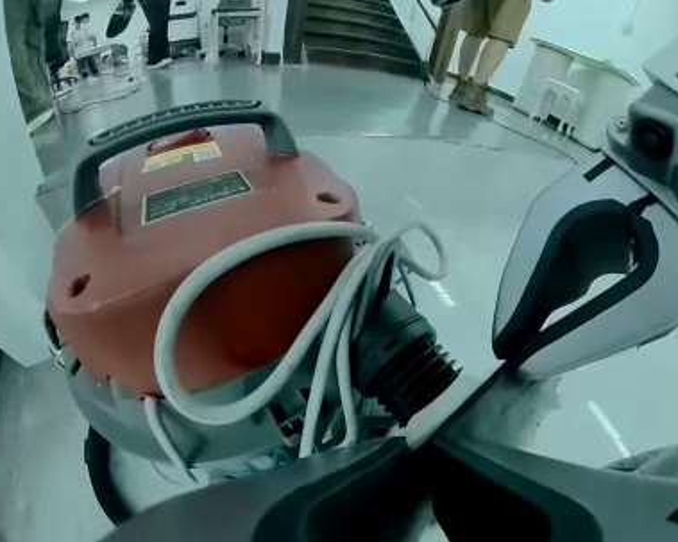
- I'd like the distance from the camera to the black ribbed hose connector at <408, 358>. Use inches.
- around 5.4 inches
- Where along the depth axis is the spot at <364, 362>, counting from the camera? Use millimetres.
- around 141 millimetres
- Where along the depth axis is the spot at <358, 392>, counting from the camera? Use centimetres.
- around 14.6 centimetres
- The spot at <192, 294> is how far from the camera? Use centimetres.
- around 10.2 centimetres
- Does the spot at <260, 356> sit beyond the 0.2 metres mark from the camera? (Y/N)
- N
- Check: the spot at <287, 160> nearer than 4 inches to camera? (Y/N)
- N
